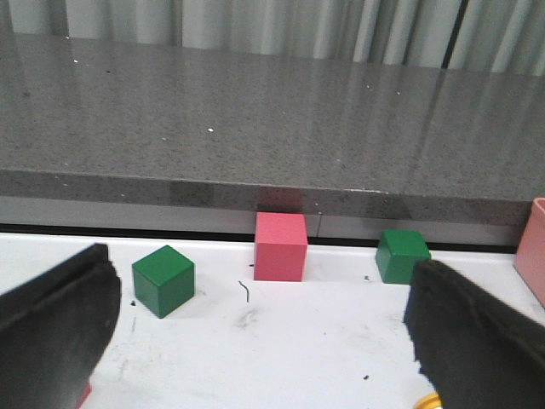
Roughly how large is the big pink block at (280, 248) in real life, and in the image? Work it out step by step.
Physical size: about 8.2 cm
Edge pixels: (279, 281), (282, 213)
Size in the image = sqrt((282 - 279)^2 + (281 - 213)^2) = 68 px
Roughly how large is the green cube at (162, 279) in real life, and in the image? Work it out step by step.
Physical size: about 7.1 cm
Edge pixels: (137, 298), (190, 260)
Size in the image = sqrt((190 - 137)^2 + (298 - 260)^2) = 65 px
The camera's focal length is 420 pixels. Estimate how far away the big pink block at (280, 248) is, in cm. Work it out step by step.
Distance from the camera = focal length * physical size / size in the image = 420 * 8.2 / 68 = 50.6 cm
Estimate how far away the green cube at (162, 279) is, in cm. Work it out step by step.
Distance from the camera = focal length * physical size / size in the image = 420 * 7.1 / 65 = 45.9 cm
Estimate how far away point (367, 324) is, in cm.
46.6
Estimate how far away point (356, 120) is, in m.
0.719
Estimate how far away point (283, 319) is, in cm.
46.2
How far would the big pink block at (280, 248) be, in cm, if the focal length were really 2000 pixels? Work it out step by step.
Distance from the camera = focal length * physical size / size in the image = 2000 * 8.2 / 68 = 241.2 cm
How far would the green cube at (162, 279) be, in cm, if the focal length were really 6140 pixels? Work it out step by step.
Distance from the camera = focal length * physical size / size in the image = 6140 * 7.1 / 65 = 670.7 cm
